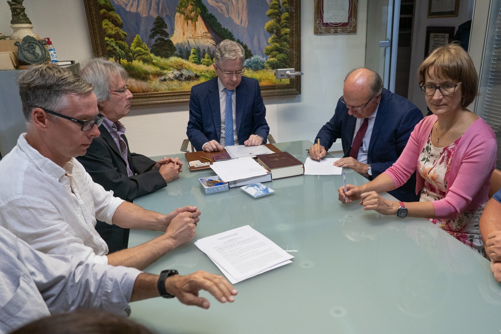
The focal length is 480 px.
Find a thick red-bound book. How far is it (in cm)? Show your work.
Position in the image: (281, 164)
Endpoints: (256, 156), (304, 170)
Apparent size = sqrt((304 - 256)**2 + (170 - 156)**2) = 50 px
Real size ~ 20.0 cm
Depth = focal length * real size / apparent size = 480 * 20.0 / 50 = 192.0 cm
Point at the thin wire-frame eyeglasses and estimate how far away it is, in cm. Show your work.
Position in the image: (355, 107)
Endpoints: (341, 101), (367, 105)
Apparent size = sqrt((367 - 341)**2 + (105 - 101)**2) = 26 px
Real size ~ 11.1 cm
Depth = focal length * real size / apparent size = 480 * 11.1 / 26 = 204.9 cm
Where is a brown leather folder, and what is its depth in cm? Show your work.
Position in the image: (210, 156)
Endpoints: (186, 160), (277, 148)
Apparent size = sqrt((277 - 186)**2 + (160 - 148)**2) = 92 px
Real size ~ 41.6 cm
Depth = focal length * real size / apparent size = 480 * 41.6 / 92 = 217.0 cm
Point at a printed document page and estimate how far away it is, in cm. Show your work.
Position in the image: (243, 253)
Endpoints: (195, 244), (293, 257)
Apparent size = sqrt((293 - 195)**2 + (257 - 244)**2) = 99 px
Real size ~ 28.1 cm
Depth = focal length * real size / apparent size = 480 * 28.1 / 99 = 136.2 cm
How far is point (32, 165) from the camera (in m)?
1.298
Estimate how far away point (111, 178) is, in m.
1.742
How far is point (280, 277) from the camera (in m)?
1.262
